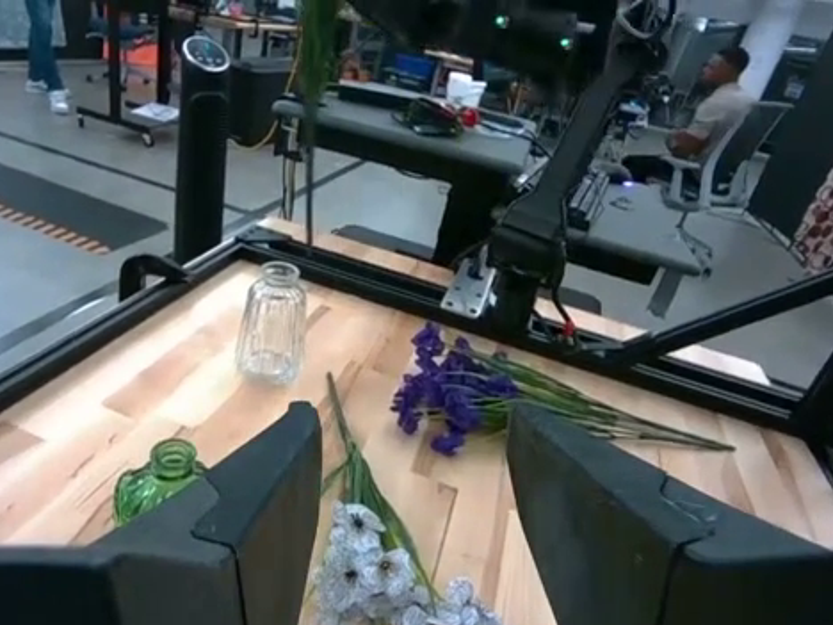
jaw alignment to the green vase at (155, 481) = left 137 mm; down 152 mm
the green vase at (155, 481) forward distance from tips along the approach axis = 198 mm
